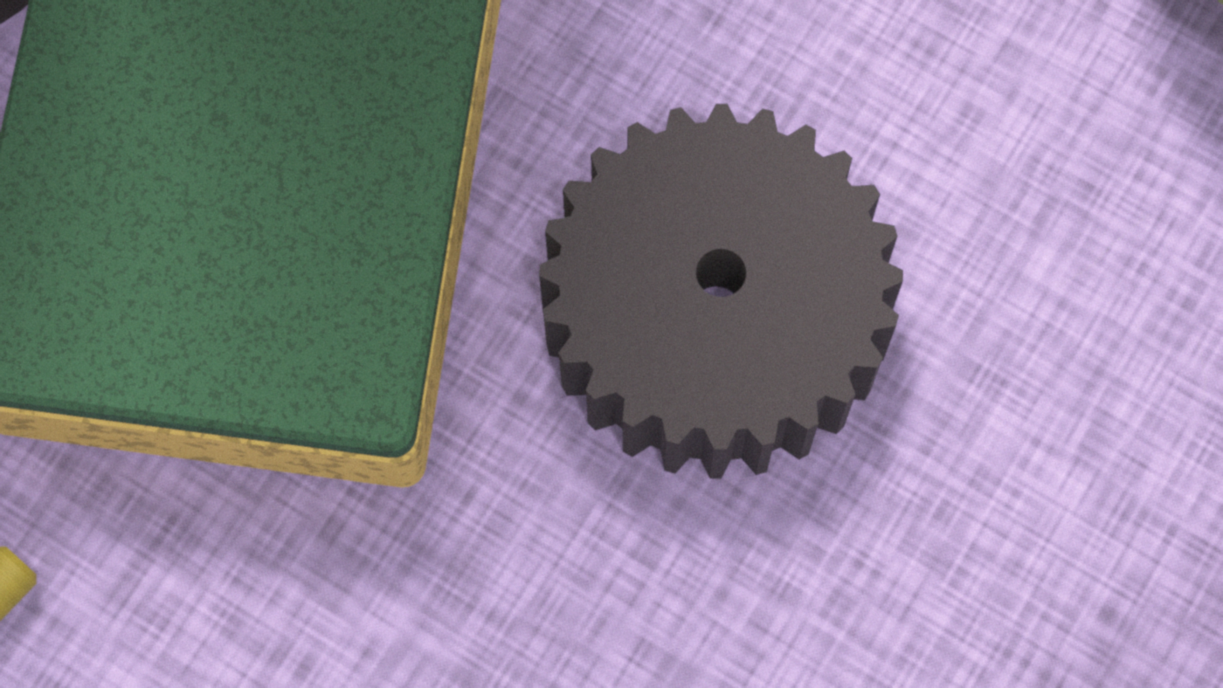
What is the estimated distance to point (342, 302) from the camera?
362 mm

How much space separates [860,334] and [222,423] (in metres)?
0.093

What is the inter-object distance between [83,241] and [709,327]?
0.302 ft

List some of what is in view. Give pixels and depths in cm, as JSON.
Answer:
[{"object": "gear", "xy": [738, 241], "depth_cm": 37.1}]

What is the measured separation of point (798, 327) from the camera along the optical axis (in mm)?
368

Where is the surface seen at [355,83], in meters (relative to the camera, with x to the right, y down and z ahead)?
(-0.038, -0.039, 0.371)

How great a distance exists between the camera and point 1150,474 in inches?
14.98

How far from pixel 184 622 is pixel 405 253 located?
0.065 meters

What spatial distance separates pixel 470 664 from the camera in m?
0.372

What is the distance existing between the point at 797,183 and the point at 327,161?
0.070 metres

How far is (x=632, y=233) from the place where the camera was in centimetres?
37.2

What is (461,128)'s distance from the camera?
0.370m

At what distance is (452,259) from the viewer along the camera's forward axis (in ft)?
1.243

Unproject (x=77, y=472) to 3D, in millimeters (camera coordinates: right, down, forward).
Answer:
(-81, 20, 381)

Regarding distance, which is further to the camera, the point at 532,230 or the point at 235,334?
the point at 532,230

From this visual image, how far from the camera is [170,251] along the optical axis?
1.194 feet

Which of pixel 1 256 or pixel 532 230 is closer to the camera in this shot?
pixel 1 256
